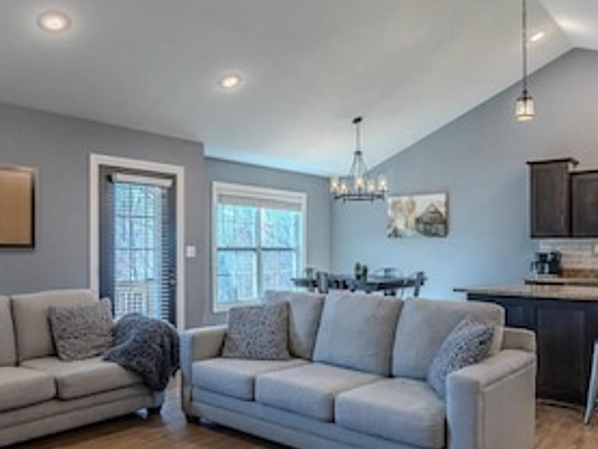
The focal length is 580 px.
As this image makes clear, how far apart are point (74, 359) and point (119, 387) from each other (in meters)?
0.39

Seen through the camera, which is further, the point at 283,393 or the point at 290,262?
the point at 290,262

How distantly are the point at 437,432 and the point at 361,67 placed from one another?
12.5ft

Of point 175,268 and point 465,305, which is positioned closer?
point 465,305

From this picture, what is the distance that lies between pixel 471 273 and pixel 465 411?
5.14 metres

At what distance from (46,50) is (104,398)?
98.0 inches

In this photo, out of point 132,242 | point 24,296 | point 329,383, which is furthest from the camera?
point 132,242

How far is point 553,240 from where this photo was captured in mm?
7008

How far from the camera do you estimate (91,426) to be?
401 cm

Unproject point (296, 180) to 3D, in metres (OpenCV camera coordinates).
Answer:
(-0.05, -0.63, 8.47)

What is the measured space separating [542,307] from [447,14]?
2.66 meters

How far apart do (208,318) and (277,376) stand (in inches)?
142

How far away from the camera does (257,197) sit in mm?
7823

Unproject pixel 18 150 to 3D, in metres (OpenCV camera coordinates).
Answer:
(-2.32, -0.61, 4.75)

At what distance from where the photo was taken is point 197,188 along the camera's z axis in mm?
6284

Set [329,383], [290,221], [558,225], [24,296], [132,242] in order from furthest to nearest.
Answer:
[290,221]
[558,225]
[132,242]
[24,296]
[329,383]

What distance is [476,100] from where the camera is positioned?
753 centimetres

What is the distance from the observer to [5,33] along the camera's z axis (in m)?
3.86

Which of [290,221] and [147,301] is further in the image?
[290,221]

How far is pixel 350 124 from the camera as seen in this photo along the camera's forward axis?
6.96m

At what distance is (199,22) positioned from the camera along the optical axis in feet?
14.2

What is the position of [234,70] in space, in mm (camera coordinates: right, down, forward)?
(-573, -1329, 5096)

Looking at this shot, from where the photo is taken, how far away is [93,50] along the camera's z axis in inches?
169
